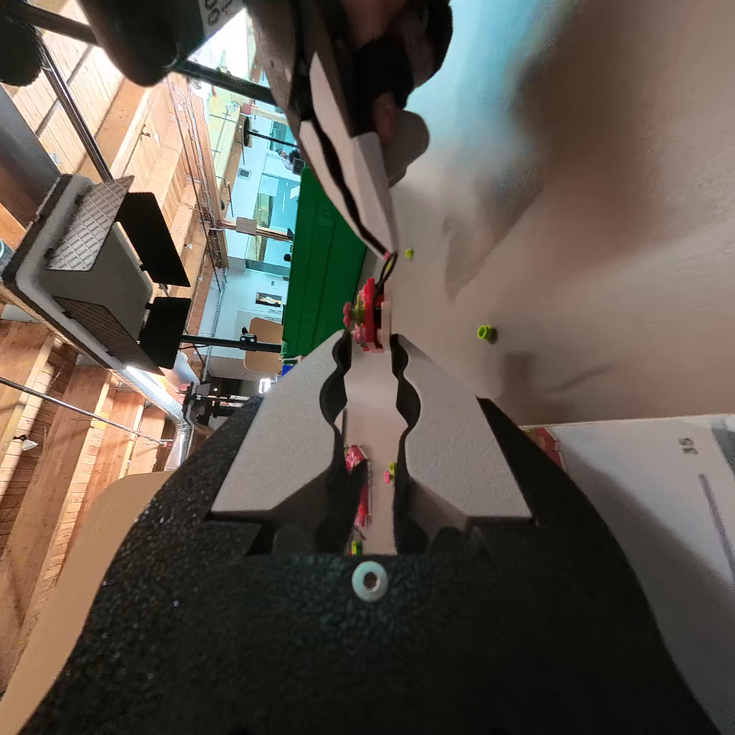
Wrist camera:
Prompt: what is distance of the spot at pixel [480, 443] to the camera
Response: 8.0 centimetres

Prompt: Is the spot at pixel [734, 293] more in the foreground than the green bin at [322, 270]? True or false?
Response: true

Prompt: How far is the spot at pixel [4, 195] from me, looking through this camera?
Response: 206.1 centimetres

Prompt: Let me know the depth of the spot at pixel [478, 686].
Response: 4.0 centimetres

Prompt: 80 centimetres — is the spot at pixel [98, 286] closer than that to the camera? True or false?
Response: true

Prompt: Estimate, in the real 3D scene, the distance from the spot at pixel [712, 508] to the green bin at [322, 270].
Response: 44.2 centimetres

